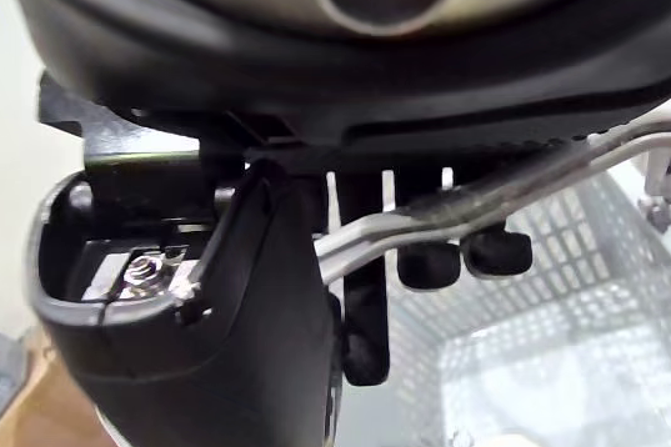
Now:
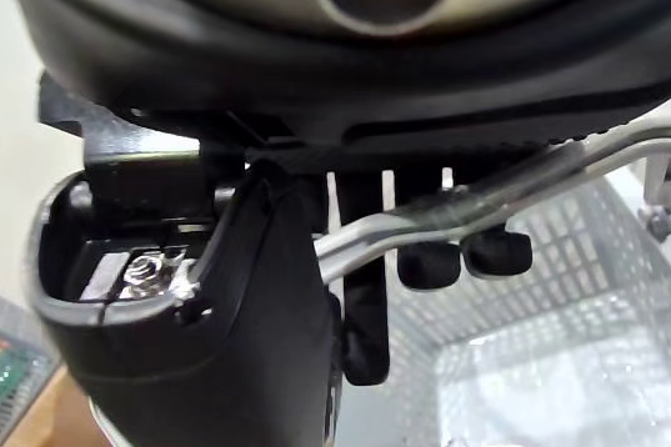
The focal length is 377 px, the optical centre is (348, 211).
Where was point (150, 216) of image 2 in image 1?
on the gripper
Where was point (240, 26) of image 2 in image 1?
on the gripper
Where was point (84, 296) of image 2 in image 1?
on the gripper
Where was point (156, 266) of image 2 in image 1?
on the gripper
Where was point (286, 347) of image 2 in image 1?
on the gripper
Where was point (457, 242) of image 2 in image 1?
on the gripper
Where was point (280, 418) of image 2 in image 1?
on the gripper
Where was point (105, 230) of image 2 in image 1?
on the gripper
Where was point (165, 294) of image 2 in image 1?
on the gripper
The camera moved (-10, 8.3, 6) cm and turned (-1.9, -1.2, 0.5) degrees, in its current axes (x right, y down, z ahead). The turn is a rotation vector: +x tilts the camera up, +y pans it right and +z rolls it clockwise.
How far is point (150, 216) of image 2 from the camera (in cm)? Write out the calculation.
In image 1: it moves with the camera, so can't triangulate
Estimated depth ≈ 5.8 cm
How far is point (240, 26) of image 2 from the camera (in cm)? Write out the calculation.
In image 1: it moves with the camera, so can't triangulate
Estimated depth ≈ 4.5 cm
